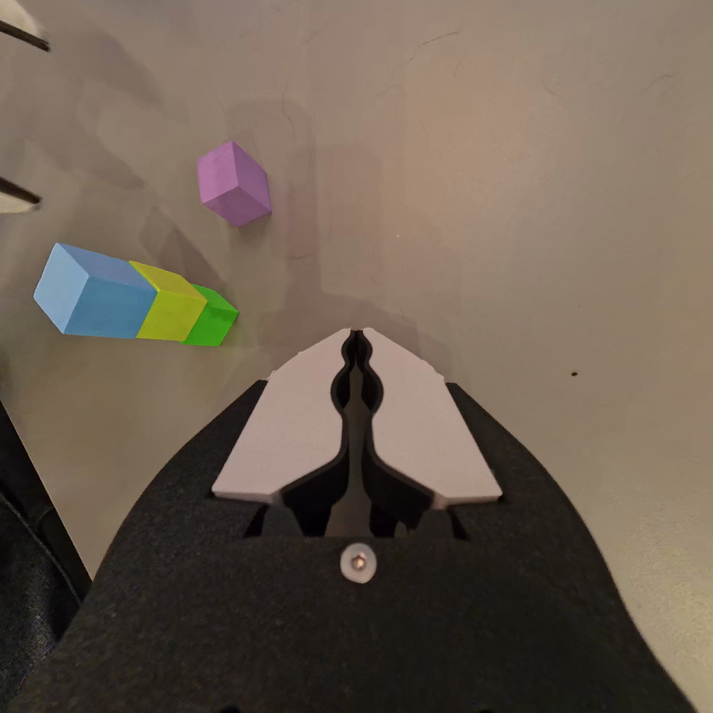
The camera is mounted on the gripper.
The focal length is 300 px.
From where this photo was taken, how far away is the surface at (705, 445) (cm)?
Close to 10.0 cm.
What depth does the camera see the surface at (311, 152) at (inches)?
Looks like 6.3 in.
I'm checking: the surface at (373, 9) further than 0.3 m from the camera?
no
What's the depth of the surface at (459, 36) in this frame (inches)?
Its depth is about 5.3 in.
